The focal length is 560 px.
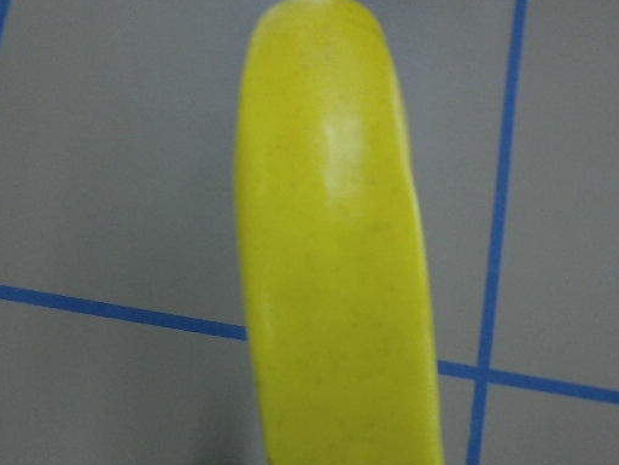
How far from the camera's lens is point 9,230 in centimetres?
40.5

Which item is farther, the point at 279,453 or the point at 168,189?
the point at 168,189

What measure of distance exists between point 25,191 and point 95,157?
0.056 metres

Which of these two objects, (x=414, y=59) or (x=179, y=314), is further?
(x=414, y=59)

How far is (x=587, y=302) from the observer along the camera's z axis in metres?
0.429

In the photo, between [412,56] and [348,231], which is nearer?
[348,231]

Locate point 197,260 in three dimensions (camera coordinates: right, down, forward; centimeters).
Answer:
(-8.3, 2.1, 41.2)

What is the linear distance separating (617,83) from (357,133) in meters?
0.438

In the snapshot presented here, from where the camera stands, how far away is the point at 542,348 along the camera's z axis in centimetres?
42.1

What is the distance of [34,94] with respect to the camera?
422mm

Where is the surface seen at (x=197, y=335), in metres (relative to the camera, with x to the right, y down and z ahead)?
(-0.082, 0.075, 0.404)

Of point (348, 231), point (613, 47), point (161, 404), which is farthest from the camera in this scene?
point (613, 47)

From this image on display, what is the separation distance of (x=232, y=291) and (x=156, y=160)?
115 millimetres

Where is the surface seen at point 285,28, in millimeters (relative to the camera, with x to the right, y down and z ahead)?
(-5, -45, 124)

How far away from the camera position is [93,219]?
41.1 cm

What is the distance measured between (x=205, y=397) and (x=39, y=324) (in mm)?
130

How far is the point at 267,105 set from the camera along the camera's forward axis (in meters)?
0.115

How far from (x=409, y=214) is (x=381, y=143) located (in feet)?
0.050

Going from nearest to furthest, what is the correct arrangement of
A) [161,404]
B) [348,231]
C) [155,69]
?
[348,231] < [161,404] < [155,69]

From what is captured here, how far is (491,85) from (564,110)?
63 millimetres

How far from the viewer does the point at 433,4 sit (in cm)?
45.7

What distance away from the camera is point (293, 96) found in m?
0.113

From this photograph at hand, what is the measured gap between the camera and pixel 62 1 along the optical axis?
17.09 inches
